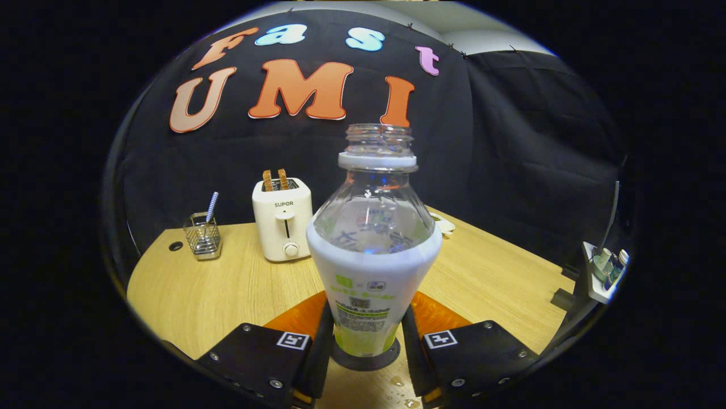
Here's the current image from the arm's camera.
the bottle at 371,250 distance from viewpoint:
0.068 m
the table at 227,284 vs point 240,321 farther:
The table at 227,284
greater camera distance (the toaster at 283,220, point 389,81):
Point 389,81
